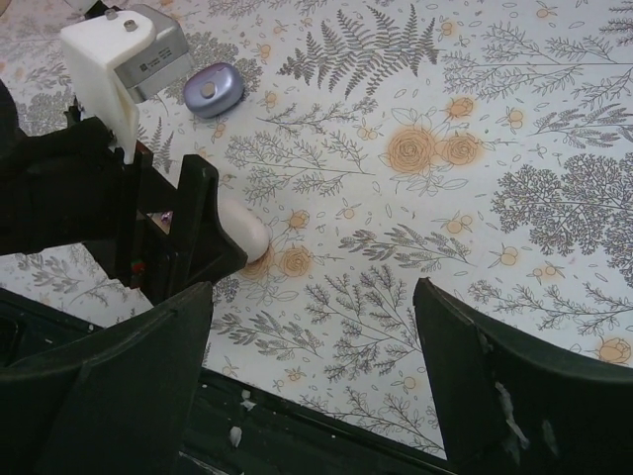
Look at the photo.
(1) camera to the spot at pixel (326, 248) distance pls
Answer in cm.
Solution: Estimated at 34.5 cm.
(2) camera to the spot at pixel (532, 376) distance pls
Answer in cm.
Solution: Estimated at 6.9 cm.
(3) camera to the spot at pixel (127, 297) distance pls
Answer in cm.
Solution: Estimated at 39.5 cm.
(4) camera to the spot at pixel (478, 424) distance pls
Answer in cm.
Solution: Estimated at 9.1 cm.
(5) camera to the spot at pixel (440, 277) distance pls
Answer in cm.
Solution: Estimated at 31.3 cm.
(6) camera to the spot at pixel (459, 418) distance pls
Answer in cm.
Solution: Estimated at 10.4 cm.
